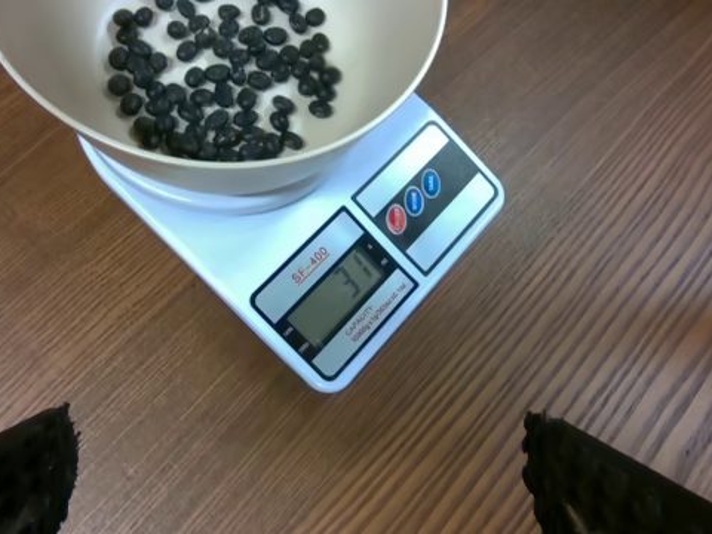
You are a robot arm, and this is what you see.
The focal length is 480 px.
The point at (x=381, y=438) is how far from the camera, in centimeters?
The camera is 24.4 cm from the point at (x=381, y=438).

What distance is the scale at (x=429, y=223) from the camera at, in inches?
About 10.1 in.

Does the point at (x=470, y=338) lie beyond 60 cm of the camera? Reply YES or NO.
NO

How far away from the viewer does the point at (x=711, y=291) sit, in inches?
Roughly 12.4 in from the viewpoint.

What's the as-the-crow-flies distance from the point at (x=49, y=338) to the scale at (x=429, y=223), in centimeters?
My estimate is 19.6 cm.

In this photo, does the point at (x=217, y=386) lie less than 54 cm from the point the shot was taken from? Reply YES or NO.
YES

